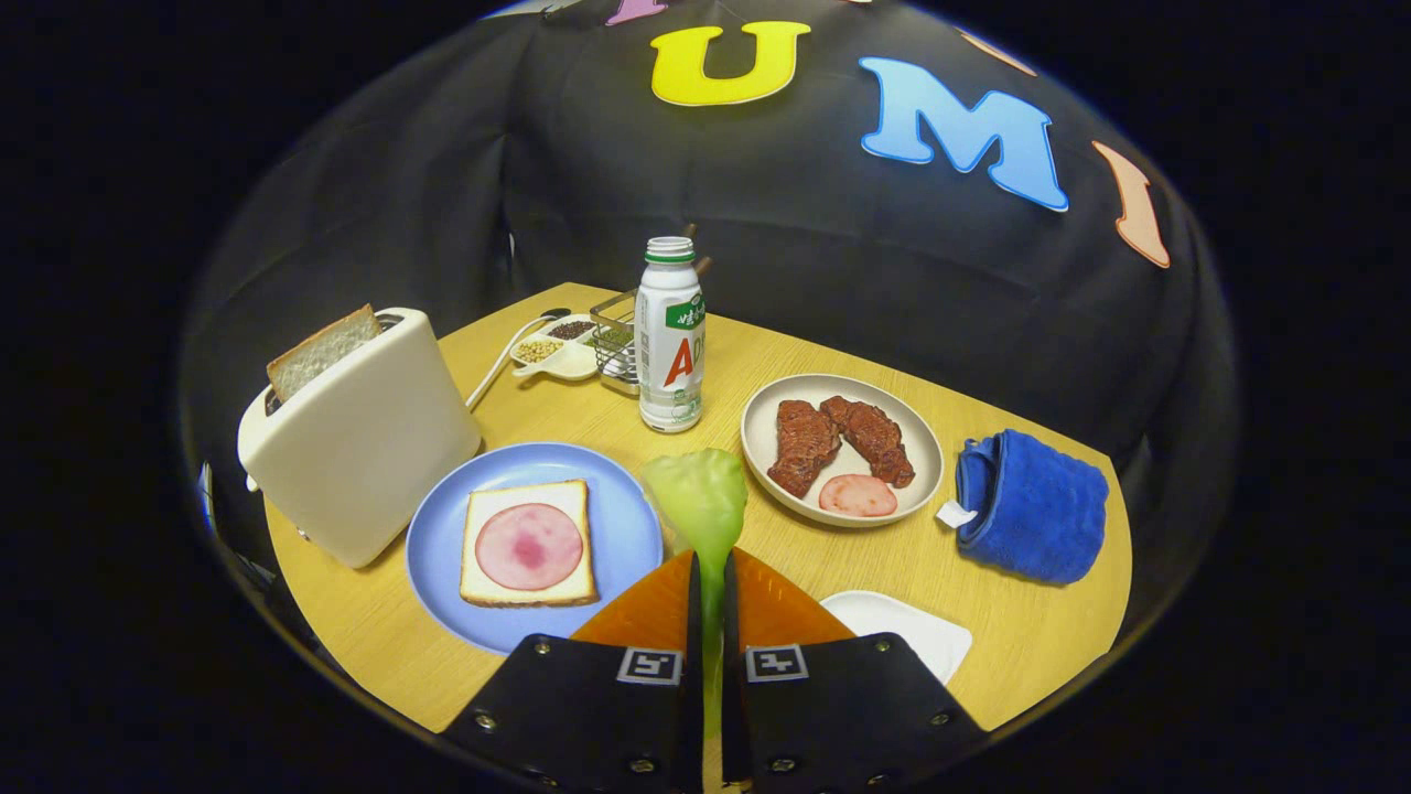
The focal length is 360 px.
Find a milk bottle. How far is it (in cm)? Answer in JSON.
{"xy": [671, 342], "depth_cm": 29.4}
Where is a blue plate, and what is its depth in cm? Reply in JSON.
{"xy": [627, 529], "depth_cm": 24.1}
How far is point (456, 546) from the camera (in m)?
0.20
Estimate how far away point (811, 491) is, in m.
0.29
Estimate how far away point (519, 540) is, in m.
0.21
